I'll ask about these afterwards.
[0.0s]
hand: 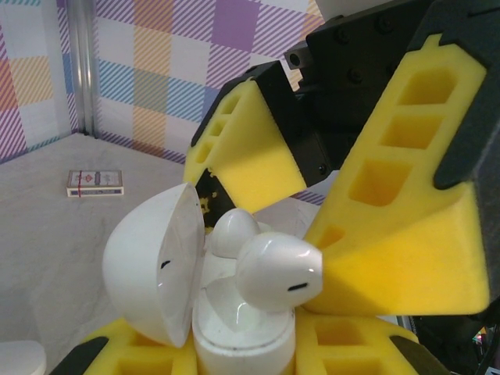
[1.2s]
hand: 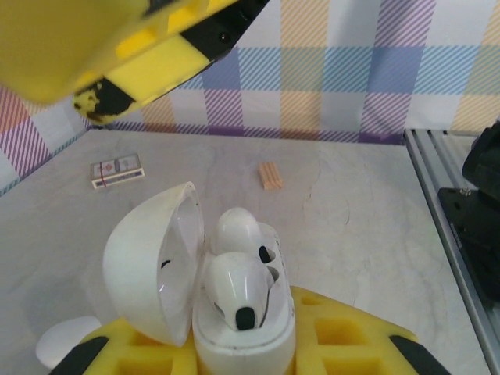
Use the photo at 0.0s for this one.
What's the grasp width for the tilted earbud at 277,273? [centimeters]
1.6 centimeters.
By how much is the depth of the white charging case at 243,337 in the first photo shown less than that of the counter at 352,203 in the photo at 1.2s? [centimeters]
41.4 centimeters.
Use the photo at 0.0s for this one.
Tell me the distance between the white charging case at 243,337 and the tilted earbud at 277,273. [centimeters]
1.2 centimeters.
